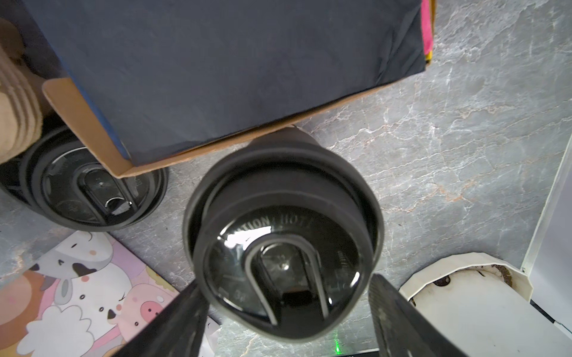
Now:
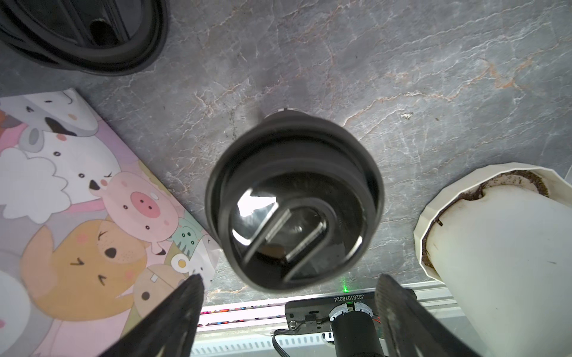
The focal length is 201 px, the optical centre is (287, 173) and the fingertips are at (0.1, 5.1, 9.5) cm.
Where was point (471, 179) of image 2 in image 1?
[438, 267]
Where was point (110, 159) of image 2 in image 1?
[123, 279]
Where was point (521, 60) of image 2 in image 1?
[465, 182]
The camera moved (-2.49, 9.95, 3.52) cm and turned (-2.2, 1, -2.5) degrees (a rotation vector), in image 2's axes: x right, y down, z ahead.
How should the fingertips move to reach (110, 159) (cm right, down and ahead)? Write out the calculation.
Match in image 1: (123, 279)
Lens distortion: small, but non-square pixels can throw off triangulation
Depth ≈ 17.4 cm
Right of the camera = (x − centre x) × depth / focal length = (110 − 287) × 17.4 / 201 = -15.3 cm
Down from the camera = (y − centre y) × depth / focal length = (159 − 173) × 17.4 / 201 = -1.2 cm
From the fingertips = (right, down, depth) − fingertips = (-15.3, -1.2, 17.4) − (0.1, 5.1, 9.5) = (-15.4, -6.3, 7.9) cm
Between the fingers? no
